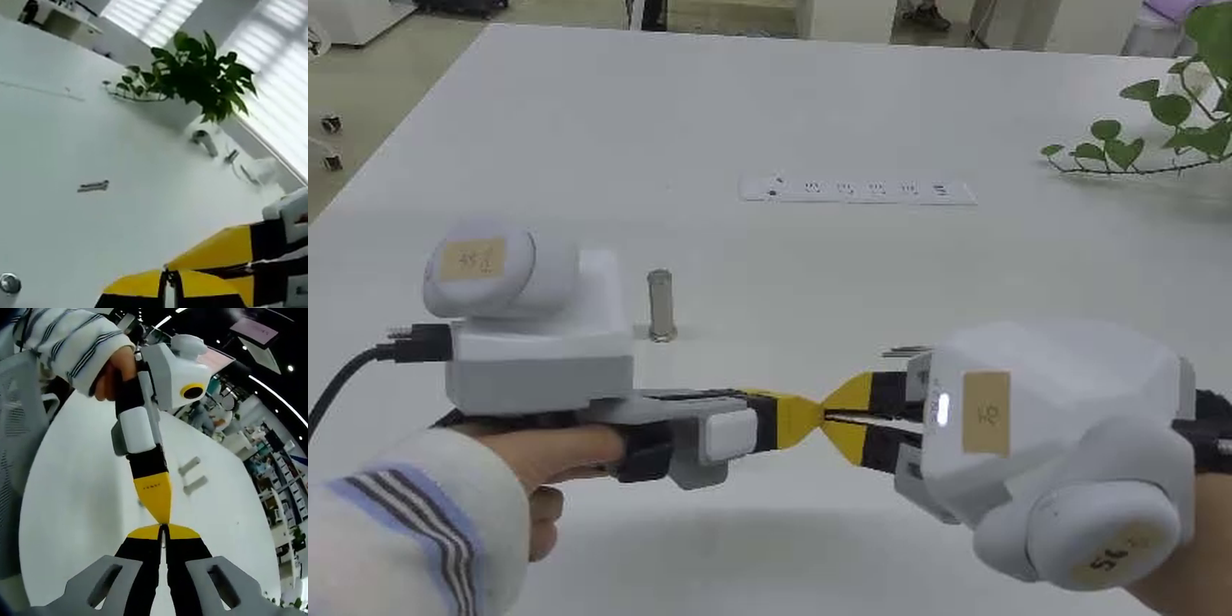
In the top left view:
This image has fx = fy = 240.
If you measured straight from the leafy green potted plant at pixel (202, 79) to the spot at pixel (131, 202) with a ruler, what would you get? 58.7 cm
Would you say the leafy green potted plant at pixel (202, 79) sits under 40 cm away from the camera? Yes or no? no
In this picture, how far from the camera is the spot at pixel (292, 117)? 210.2 cm
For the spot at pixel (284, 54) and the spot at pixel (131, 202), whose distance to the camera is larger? the spot at pixel (284, 54)
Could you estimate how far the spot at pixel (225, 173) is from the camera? 84.4 cm
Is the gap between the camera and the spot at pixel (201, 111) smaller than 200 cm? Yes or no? yes
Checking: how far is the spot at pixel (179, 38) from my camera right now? 82.9 cm
